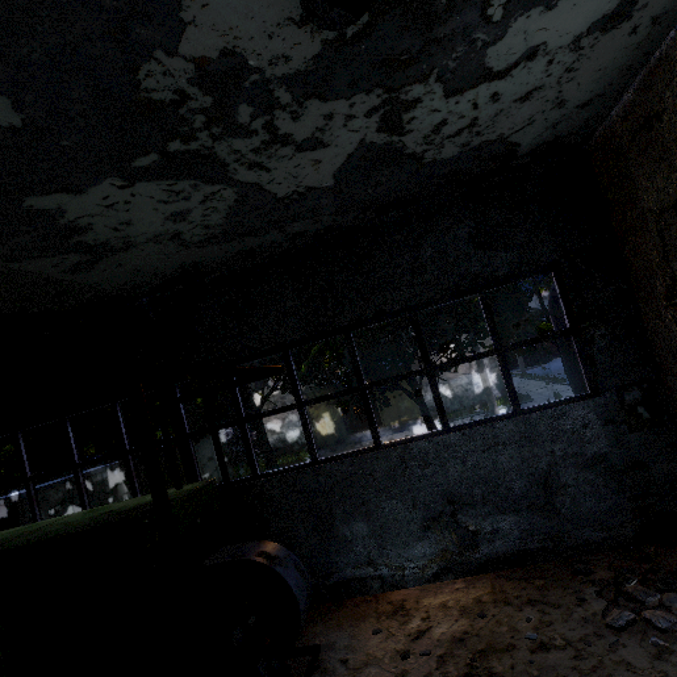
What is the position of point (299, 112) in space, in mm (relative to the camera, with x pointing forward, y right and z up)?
(4626, -411, 2389)

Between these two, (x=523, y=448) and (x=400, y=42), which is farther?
(x=523, y=448)

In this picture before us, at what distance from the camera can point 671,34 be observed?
498 centimetres

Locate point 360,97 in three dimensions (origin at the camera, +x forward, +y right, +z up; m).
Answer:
(4.66, 0.25, 2.57)

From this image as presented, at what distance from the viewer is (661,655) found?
4.60 m

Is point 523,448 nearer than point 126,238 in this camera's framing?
No

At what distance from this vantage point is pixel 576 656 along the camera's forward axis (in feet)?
16.2

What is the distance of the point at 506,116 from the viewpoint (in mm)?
5830

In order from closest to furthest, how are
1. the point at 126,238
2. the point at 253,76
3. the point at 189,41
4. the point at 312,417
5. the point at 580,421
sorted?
the point at 189,41, the point at 253,76, the point at 126,238, the point at 580,421, the point at 312,417

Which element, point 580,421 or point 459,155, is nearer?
point 459,155

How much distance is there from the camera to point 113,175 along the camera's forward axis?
484 centimetres

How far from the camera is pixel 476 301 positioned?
13.9 m

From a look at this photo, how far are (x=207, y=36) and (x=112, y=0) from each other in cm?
68

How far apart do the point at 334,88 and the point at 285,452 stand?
2985cm

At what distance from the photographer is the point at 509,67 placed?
4.83 m

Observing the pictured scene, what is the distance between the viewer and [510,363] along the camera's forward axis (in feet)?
188

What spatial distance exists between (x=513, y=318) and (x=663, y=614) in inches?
342

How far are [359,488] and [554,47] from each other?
7.13 meters

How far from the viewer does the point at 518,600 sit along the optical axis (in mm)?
6352

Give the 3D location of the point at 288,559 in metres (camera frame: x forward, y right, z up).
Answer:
(6.36, -0.76, -3.44)

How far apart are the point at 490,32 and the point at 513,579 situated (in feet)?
25.5

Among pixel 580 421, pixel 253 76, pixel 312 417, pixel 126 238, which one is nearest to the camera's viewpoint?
pixel 253 76

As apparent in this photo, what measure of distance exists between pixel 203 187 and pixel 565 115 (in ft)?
17.3
